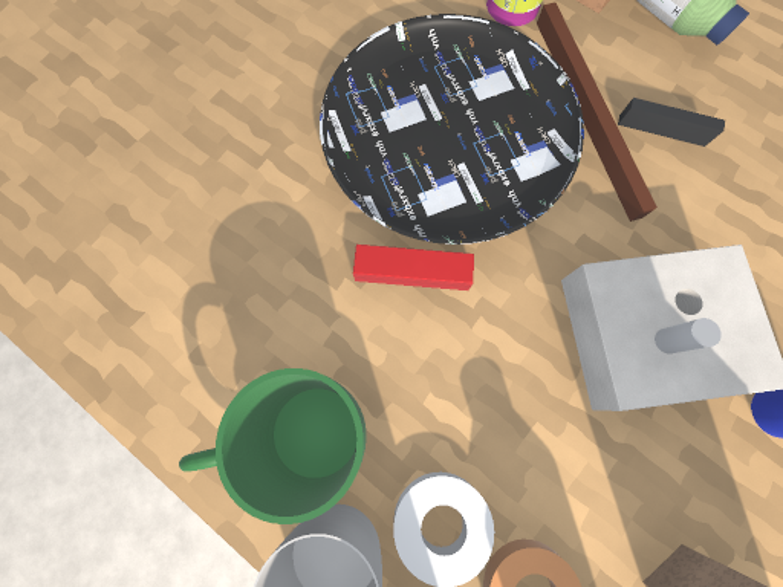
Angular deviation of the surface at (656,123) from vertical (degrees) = 1 degree
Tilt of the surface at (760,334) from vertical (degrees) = 90 degrees
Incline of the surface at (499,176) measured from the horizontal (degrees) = 0 degrees
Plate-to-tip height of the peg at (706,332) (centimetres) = 3.9 centimeters
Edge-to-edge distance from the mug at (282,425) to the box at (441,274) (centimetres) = 8.5 centimeters
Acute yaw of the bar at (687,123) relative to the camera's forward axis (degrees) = 72 degrees
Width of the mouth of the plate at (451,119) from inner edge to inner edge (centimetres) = 22.7 centimeters
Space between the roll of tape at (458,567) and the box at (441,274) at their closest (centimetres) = 14.3 centimeters
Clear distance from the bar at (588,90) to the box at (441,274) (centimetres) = 14.7 centimeters
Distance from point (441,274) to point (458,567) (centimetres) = 20.7 centimeters
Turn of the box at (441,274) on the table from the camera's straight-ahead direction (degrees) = 84 degrees
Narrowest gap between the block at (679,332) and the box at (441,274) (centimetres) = 7.8 centimeters
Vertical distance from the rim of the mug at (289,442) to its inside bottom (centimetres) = 8.7 centimeters
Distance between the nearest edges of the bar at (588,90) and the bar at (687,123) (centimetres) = 1.7 centimeters
